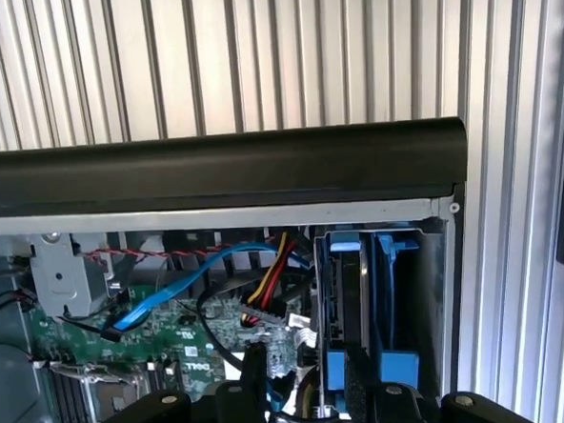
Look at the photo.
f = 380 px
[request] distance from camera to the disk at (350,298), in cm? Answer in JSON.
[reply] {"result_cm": 22.3}
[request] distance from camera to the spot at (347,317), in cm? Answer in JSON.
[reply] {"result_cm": 22.6}
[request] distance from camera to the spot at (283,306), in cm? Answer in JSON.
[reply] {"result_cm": 20.0}
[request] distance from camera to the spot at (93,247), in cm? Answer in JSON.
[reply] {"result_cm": 29.5}
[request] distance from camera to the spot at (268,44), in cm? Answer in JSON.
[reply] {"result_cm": 34.6}
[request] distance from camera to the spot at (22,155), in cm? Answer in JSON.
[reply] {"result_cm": 21.7}
